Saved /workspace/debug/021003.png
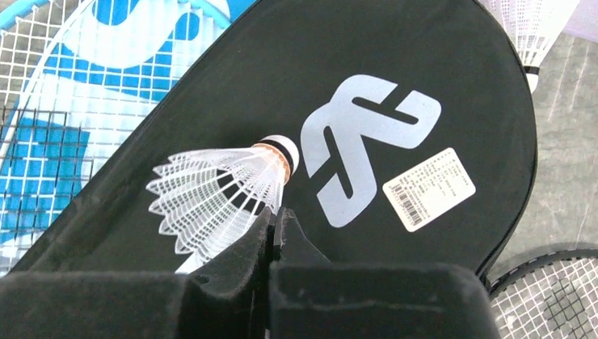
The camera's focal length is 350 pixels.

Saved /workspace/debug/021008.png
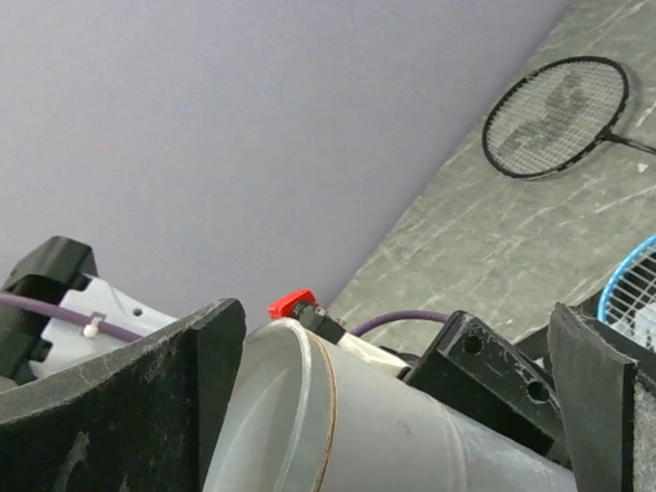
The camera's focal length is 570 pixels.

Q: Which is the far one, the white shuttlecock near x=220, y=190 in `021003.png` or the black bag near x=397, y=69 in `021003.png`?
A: the black bag
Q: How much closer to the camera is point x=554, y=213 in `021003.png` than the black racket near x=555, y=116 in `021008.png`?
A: 43.8 centimetres
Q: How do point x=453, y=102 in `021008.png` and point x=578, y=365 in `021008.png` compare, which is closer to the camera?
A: point x=578, y=365 in `021008.png`
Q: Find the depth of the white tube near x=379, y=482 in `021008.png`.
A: roughly 12.1 centimetres
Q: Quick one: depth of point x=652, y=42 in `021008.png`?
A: roughly 65.5 centimetres
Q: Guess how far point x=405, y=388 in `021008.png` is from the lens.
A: roughly 14.7 centimetres
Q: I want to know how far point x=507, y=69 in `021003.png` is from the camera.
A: roughly 25.7 centimetres
